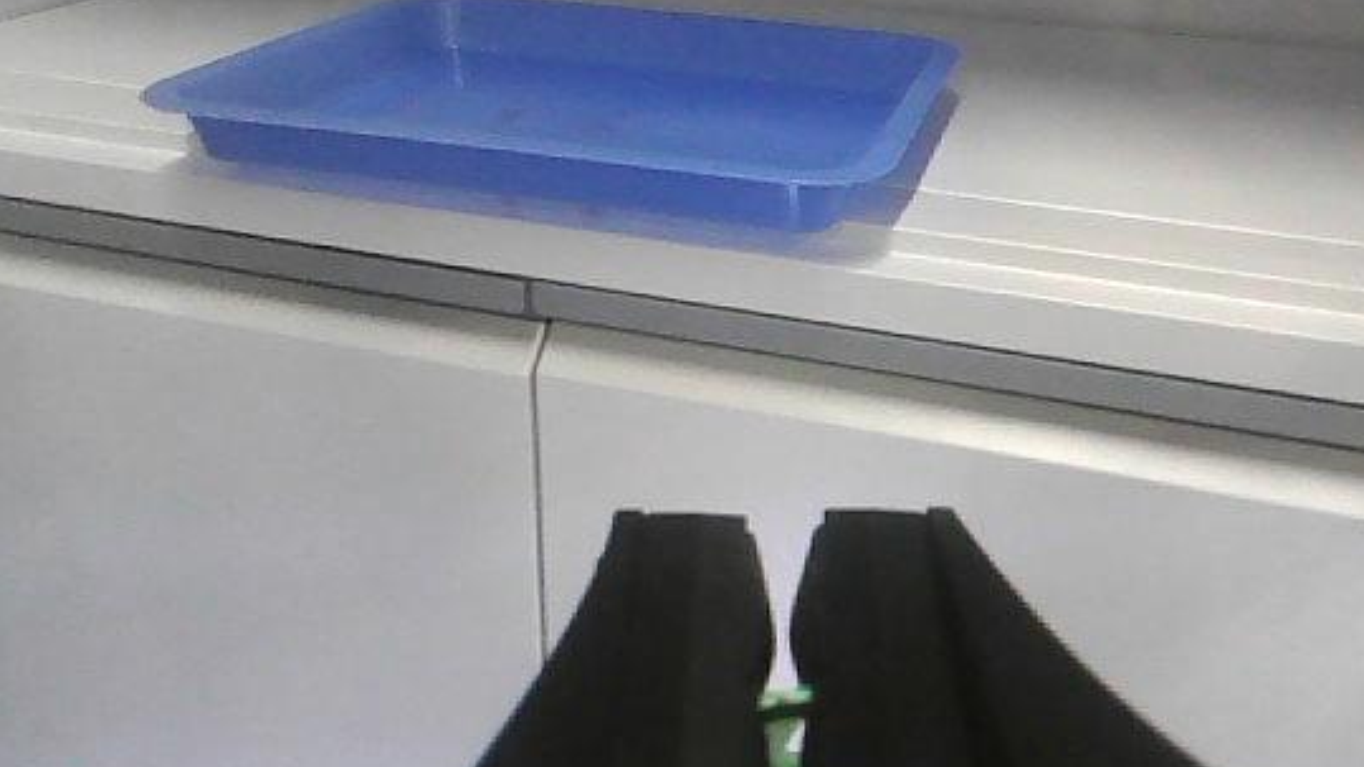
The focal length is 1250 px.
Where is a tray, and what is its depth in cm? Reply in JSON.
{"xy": [545, 97], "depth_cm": 65.3}
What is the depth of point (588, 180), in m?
0.485
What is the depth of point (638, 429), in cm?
53.6
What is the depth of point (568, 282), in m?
0.523
